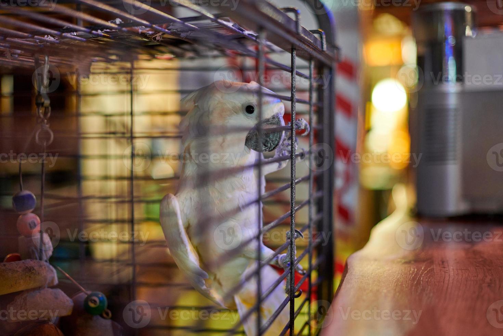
Depth-wise, the vertical cage bar seen at x=131, y=186 or the textured metal rod seen at x=292, y=195: which comes first?
=> Closer: the textured metal rod
In this picture, how far from the camera is the spot at pixel x=459, y=165?
=> I'd say 101.3 centimetres.
How far does the spot at pixel x=464, y=155 lie from the point of view of this shot?
=> Looks like 101.9 centimetres.
For this image, determine the depth of the spot at pixel x=433, y=49.
=> Roughly 100.6 centimetres.
How far off is the spot at pixel x=408, y=0 from whoever took this picture?
=> Its depth is about 104.2 centimetres.
